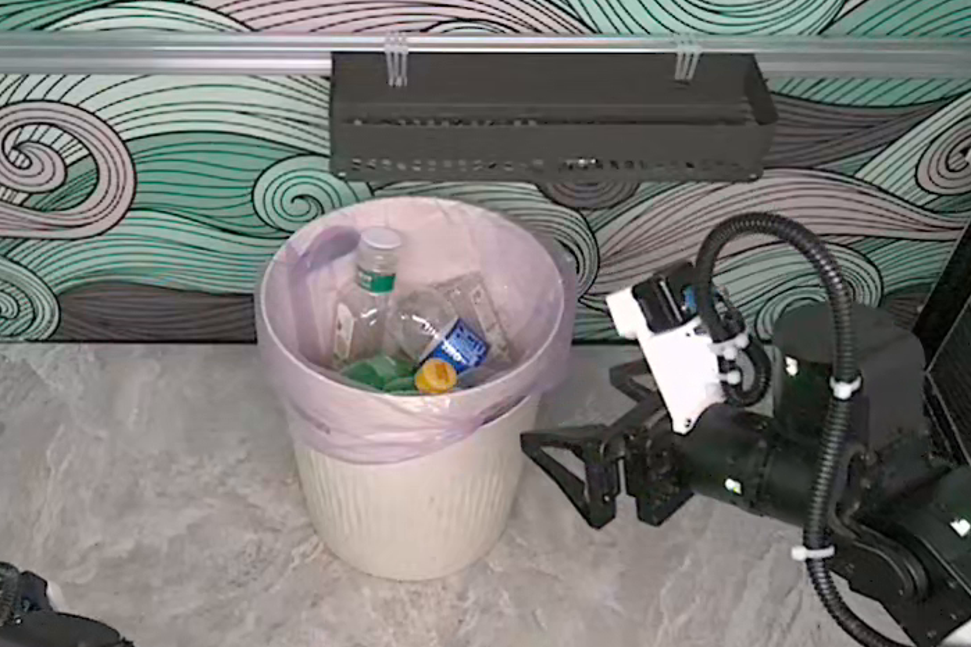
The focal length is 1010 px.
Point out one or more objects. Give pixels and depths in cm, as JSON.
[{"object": "green bottle", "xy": [386, 374], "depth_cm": 92.1}, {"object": "clear bottle green cap", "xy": [371, 331], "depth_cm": 97.1}]
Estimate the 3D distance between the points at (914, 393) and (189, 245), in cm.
86.6
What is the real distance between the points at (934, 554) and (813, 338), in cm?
11.7
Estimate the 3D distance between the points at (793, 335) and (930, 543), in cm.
11.9
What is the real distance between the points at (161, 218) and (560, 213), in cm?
45.1
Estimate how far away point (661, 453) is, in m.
0.59
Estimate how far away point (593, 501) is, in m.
0.60
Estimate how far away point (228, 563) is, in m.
1.04
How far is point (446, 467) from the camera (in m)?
0.82
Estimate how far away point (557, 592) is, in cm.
102.5
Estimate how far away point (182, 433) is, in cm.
115.1
